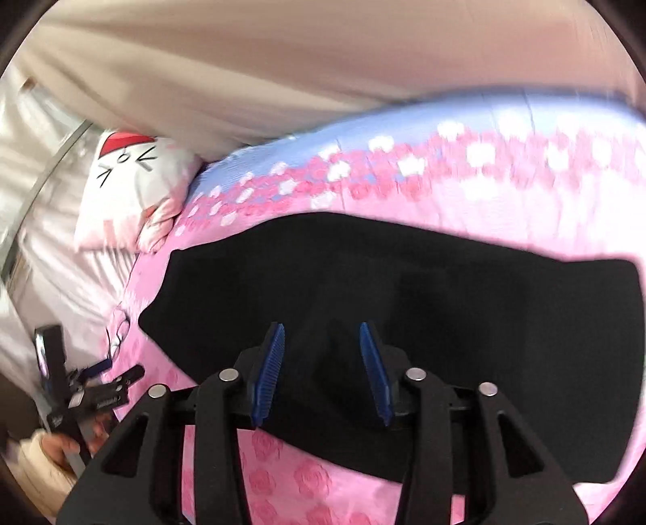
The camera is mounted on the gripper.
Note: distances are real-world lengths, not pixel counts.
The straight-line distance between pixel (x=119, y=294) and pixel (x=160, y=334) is 39.3 cm.
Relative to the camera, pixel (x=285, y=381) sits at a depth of 17.8 cm.
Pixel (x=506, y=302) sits 13.3 cm from the camera.
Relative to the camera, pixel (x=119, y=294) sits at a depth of 50.6 cm.
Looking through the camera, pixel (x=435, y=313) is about 15.6 cm away.
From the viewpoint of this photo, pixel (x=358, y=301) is 18.9 cm away.
